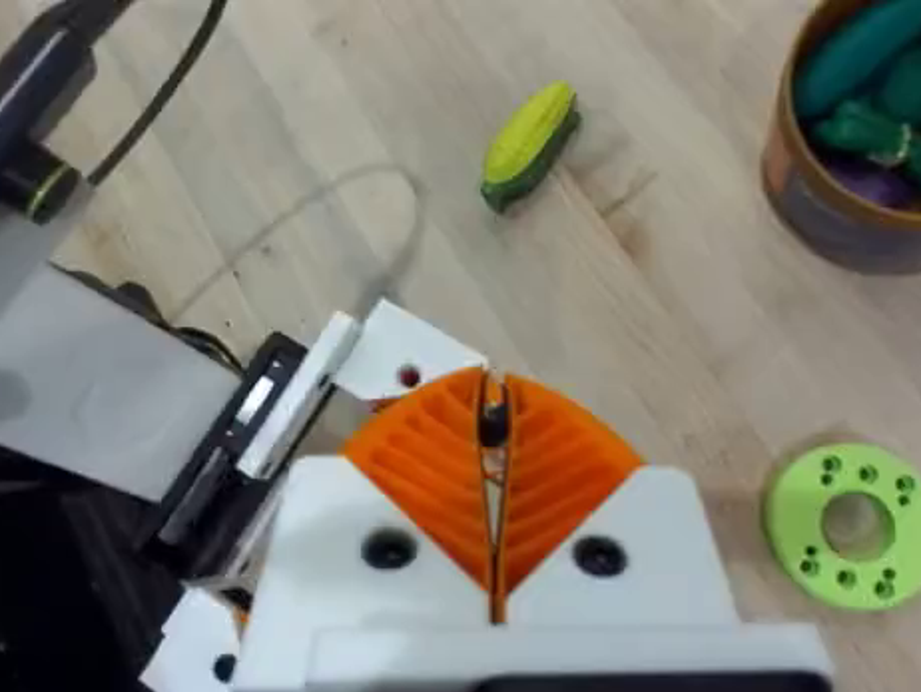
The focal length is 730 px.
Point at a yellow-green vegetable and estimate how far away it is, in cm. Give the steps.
Pixel: (529, 138)
Endpoints: (488, 204), (568, 84)
Size in pixels = √((568 − 488)² + (204 − 84)²) = 144 px
Actual size ≈ 8.9 cm
Depth = focal length × actual size / size in pixels = 730 × 8.9 / 144 = 45.1 cm
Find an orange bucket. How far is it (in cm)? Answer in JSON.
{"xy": [864, 210], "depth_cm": 34.8}
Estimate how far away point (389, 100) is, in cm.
50.9
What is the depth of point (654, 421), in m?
0.44
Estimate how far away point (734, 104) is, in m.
0.46
